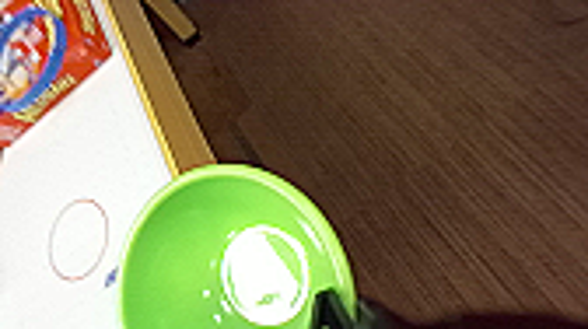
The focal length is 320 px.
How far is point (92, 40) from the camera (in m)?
0.525
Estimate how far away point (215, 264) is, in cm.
20.7
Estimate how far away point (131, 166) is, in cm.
46.9
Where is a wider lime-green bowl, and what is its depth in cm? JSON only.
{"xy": [211, 253], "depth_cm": 20.7}
